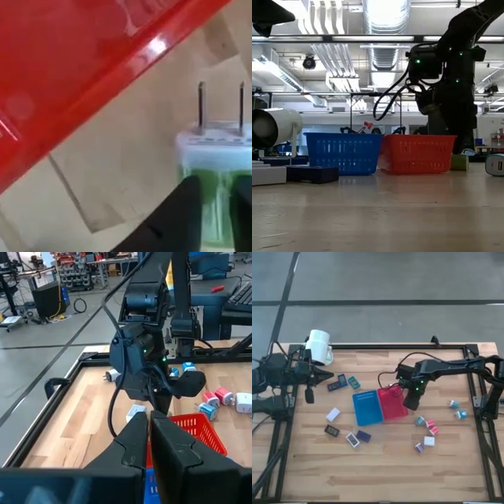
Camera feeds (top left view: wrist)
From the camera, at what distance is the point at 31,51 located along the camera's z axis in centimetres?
14.3

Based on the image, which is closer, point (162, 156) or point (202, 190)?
point (202, 190)

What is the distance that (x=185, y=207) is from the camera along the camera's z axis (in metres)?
0.082

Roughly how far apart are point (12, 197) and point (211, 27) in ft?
0.366

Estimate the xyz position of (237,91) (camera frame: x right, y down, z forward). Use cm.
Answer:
(3.9, -1.2, 12.3)

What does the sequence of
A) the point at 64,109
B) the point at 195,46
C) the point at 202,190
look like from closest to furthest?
the point at 202,190, the point at 195,46, the point at 64,109

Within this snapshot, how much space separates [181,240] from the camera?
0.066 meters

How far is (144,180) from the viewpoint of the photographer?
0.145m

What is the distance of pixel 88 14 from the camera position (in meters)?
0.131

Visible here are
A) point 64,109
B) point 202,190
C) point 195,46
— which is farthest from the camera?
point 64,109

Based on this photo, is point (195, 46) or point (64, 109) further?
point (64, 109)

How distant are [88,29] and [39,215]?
8.4 cm

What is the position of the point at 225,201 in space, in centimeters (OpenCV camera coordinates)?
(2.8, 2.1, 10.0)

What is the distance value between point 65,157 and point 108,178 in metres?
0.020

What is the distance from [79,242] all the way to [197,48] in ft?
0.323

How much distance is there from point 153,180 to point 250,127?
4.6 centimetres

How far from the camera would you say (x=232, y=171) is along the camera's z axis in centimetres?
9.8

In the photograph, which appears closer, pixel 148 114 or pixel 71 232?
pixel 148 114

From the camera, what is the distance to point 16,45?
0.144 m

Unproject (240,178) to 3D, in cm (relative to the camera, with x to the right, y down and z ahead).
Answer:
(3.2, 1.5, 9.9)

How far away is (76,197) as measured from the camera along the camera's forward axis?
158 mm

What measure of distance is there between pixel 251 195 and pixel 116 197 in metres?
0.075

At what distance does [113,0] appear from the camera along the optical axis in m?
0.127
